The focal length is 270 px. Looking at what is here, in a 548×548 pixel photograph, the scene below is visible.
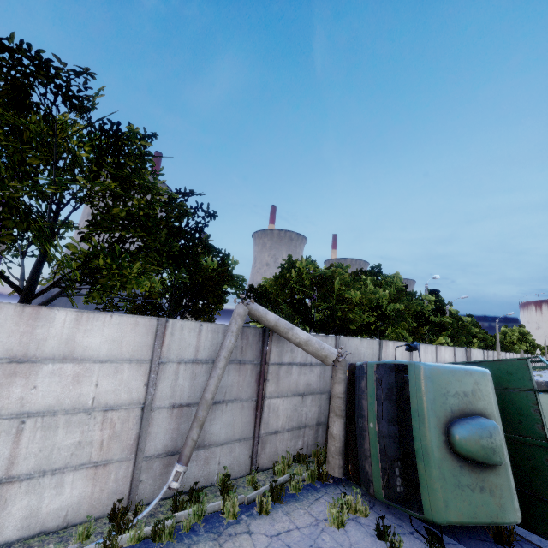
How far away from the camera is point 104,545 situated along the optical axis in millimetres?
4293

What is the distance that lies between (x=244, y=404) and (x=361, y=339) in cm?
531

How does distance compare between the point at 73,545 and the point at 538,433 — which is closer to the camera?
the point at 73,545

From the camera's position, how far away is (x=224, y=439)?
22.2 ft

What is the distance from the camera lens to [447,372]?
5805 millimetres

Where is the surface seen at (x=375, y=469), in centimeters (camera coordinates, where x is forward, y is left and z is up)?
(616, -228, -440)

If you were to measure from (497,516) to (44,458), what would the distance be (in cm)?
811

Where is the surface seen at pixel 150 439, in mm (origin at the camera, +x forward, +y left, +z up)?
(5723, 2584, -3460)

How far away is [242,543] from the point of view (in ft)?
15.9

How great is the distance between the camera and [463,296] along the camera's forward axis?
3456 cm

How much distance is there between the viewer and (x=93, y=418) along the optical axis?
521 centimetres

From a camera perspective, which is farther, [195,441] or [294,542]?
[195,441]

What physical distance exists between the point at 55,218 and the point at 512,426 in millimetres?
13061

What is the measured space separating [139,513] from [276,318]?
15.8ft

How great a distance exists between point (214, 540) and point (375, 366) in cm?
476

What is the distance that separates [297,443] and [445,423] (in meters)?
4.35

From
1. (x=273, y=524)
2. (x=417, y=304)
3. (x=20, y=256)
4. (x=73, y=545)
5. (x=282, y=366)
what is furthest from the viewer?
(x=417, y=304)

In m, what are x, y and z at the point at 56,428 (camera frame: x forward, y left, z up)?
(4.86, 3.85, -2.74)

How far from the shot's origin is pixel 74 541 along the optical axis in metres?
4.49

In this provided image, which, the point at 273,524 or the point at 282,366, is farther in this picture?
the point at 282,366

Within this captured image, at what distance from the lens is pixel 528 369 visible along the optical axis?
5.85m

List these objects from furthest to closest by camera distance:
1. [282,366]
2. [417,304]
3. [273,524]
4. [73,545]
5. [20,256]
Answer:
[417,304]
[20,256]
[282,366]
[273,524]
[73,545]

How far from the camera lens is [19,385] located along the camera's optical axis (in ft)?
15.2
